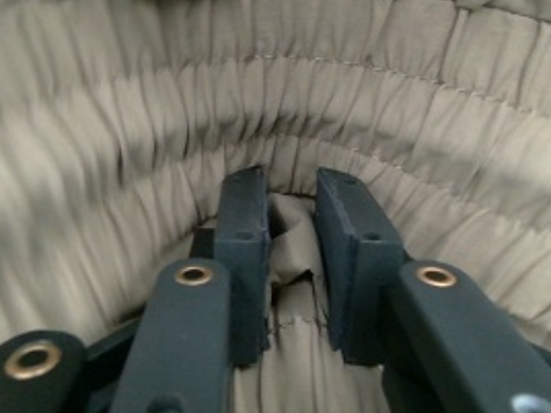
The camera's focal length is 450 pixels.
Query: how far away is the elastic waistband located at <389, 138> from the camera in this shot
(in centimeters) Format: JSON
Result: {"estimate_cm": 11.3}
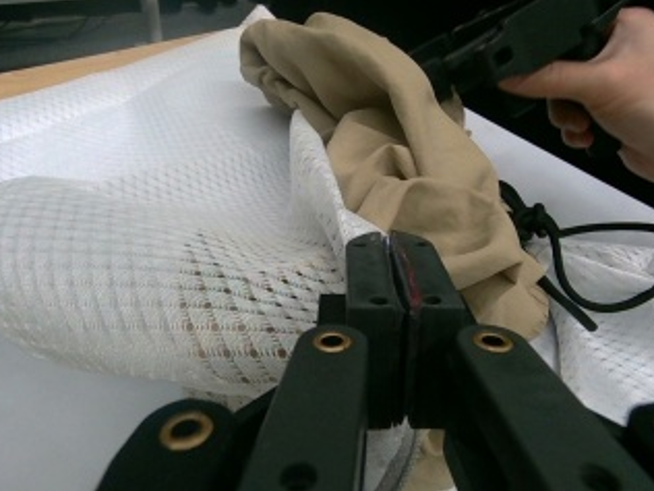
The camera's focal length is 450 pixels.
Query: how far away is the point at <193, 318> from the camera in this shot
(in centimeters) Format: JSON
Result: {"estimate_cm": 13.7}
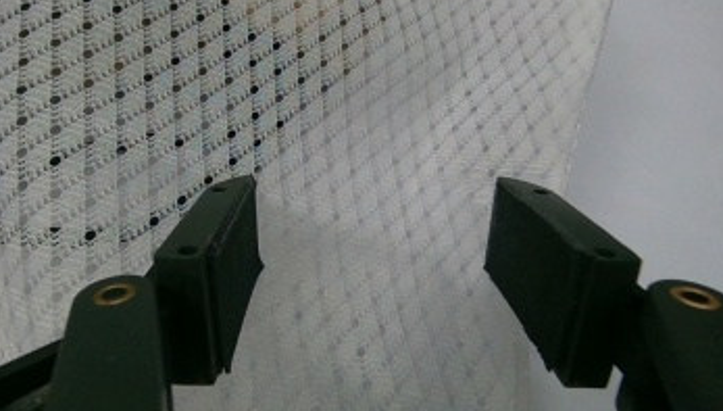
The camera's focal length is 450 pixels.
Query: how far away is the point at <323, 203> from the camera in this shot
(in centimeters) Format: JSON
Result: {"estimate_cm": 14.2}
